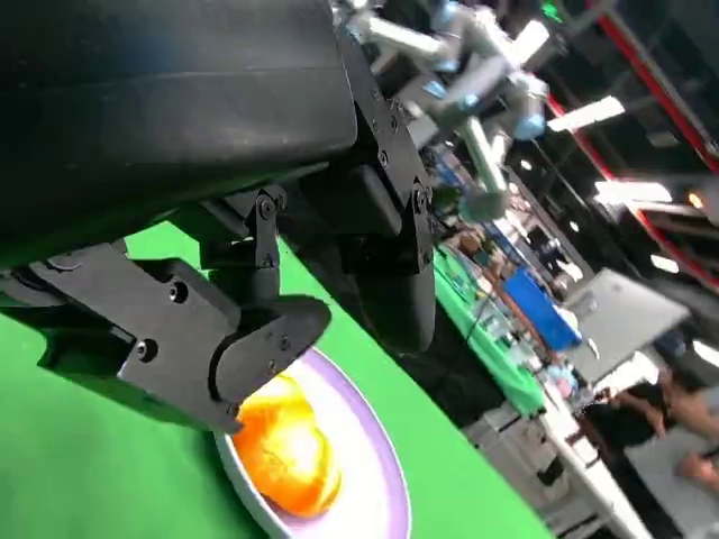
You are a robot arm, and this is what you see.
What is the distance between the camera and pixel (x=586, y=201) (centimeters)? 620.8cm
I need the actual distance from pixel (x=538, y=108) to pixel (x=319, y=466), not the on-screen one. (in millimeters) 1820mm
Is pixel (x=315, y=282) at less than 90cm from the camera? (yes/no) yes
